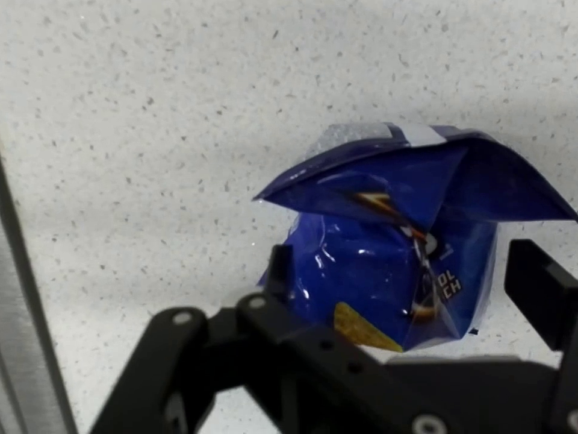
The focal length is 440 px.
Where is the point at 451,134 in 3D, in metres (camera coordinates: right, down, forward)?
(0.058, -0.029, 0.152)

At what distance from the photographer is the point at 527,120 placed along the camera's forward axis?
20.3cm

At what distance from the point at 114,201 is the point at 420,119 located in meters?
0.157

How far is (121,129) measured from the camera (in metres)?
0.212

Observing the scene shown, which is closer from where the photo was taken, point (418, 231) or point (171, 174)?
point (418, 231)

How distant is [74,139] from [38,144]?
0.058 ft

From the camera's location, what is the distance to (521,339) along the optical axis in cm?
26.0

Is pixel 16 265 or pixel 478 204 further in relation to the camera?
pixel 16 265

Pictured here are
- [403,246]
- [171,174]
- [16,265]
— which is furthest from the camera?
[16,265]

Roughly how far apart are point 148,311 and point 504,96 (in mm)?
219

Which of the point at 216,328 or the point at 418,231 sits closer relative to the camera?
the point at 216,328

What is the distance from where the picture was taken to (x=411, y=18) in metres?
0.186

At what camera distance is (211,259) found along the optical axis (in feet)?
0.792

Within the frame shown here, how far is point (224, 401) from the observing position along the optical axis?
287 mm

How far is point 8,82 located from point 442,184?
7.58 inches

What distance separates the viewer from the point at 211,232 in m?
0.234

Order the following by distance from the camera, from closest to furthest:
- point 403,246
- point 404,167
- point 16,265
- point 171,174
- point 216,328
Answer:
point 216,328 → point 404,167 → point 403,246 → point 171,174 → point 16,265

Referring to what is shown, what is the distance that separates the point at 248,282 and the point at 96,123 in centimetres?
11.0

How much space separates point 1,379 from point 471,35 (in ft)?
1.068

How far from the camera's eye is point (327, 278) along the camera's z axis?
0.187 metres

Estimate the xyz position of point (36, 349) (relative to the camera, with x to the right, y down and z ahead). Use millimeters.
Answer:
(-145, 76, 265)

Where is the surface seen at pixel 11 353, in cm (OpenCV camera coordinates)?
(-16.0, 7.9, 26.7)

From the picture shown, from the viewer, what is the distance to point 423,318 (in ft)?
0.568
